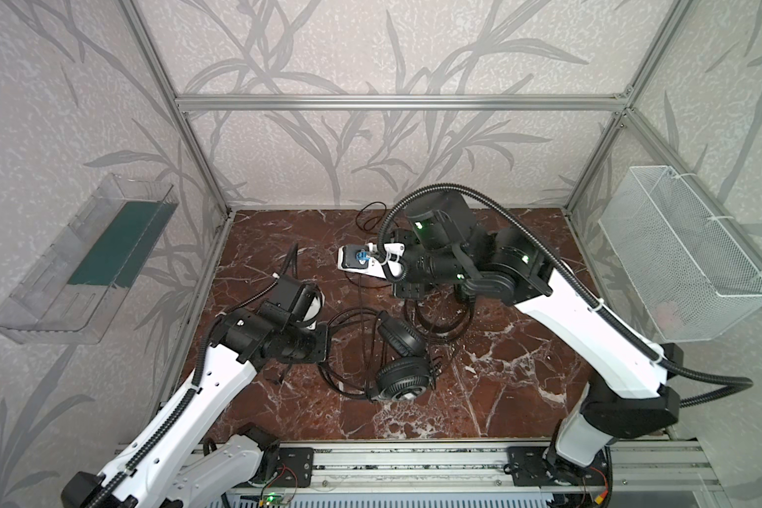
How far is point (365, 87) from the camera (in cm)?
95.7
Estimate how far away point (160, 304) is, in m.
0.938
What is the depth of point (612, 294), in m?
1.073
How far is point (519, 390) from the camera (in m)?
0.859
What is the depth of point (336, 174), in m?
1.181
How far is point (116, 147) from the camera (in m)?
0.787
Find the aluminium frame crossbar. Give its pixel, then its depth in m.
(182, 101), 0.955 m
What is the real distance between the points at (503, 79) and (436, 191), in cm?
66.9
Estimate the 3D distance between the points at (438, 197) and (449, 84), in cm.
64.4
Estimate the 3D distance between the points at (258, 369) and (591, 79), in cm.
102.9
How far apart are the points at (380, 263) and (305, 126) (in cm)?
70.7
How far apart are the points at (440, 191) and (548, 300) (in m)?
0.173
